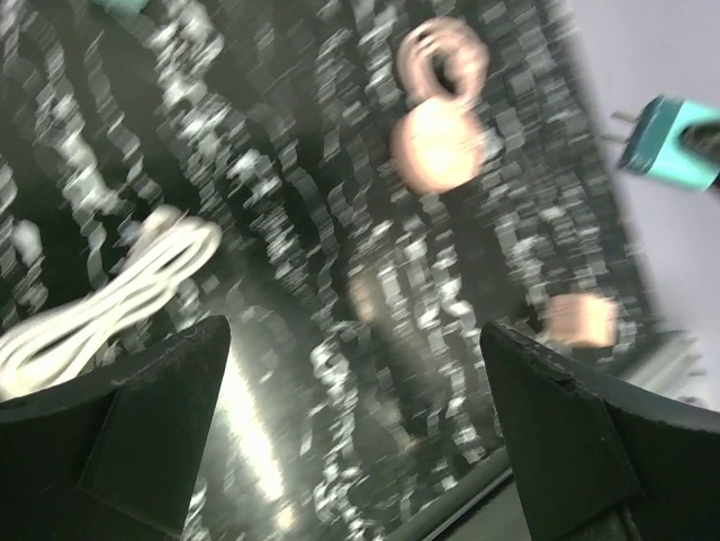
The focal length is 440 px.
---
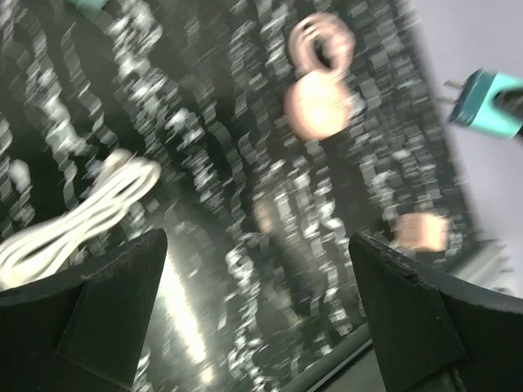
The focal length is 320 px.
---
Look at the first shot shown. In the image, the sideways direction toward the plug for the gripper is right.
